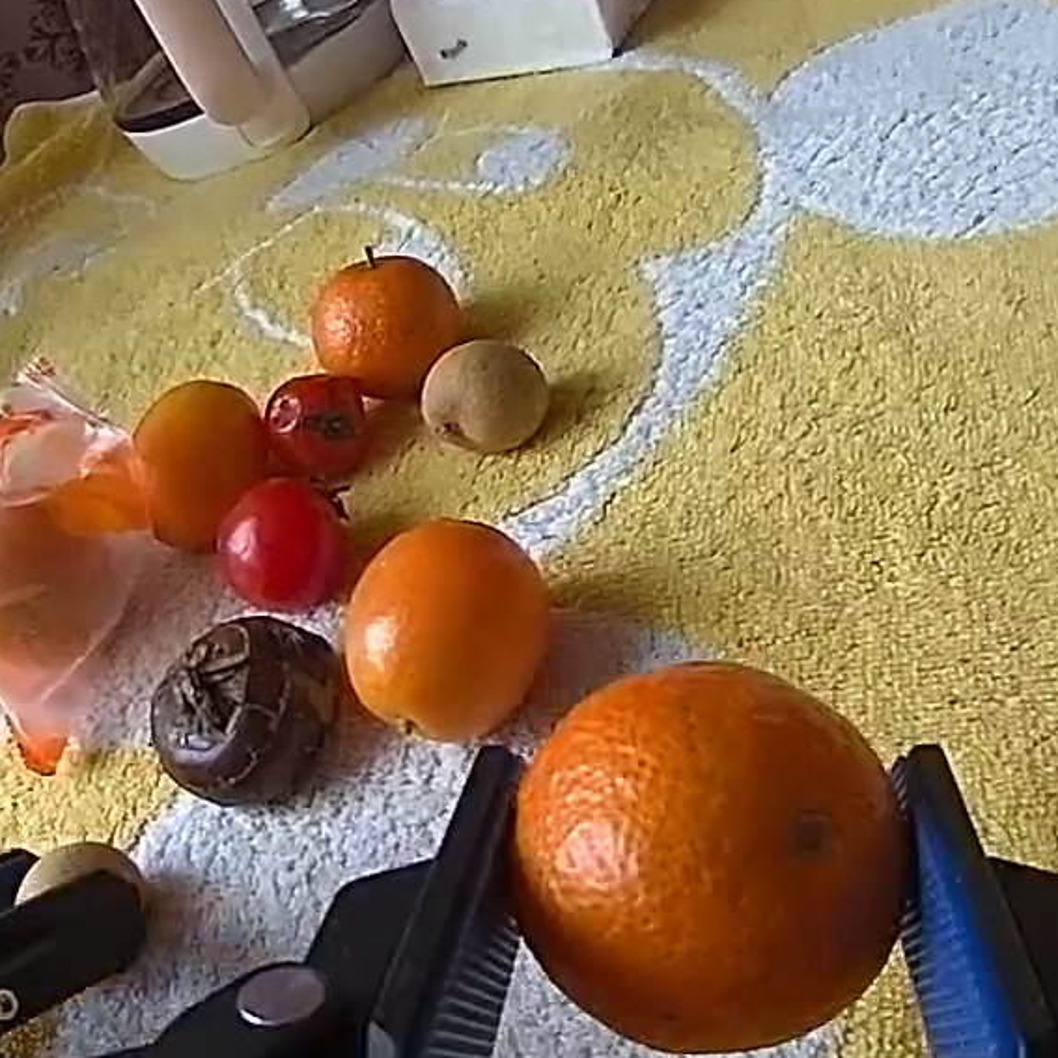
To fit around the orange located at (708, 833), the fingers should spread 4 centimetres.
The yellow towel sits 24 centimetres from the camera.
